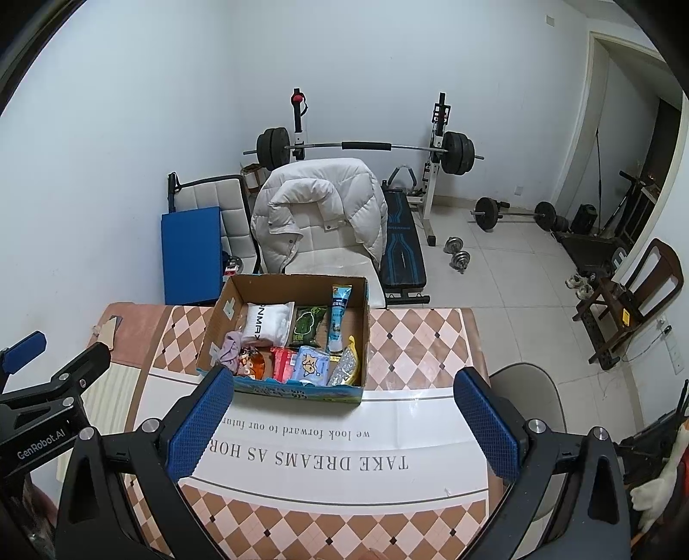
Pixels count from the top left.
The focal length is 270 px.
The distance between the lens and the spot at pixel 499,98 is 56 in.
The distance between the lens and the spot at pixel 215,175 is 56 in.
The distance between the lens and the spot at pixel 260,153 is 60 in.
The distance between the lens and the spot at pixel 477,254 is 73 in.
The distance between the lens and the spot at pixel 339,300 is 23 in.
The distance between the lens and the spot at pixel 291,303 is 24 in.
